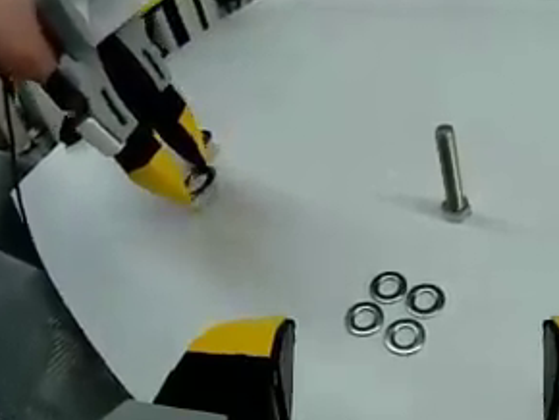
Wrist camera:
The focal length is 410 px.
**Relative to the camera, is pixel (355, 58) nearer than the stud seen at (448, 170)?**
no

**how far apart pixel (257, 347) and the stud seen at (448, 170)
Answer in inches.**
5.8

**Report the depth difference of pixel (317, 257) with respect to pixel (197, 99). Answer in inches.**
-9.3

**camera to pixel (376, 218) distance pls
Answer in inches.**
9.6

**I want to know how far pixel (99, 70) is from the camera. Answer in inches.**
9.1

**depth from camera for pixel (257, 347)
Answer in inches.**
3.9

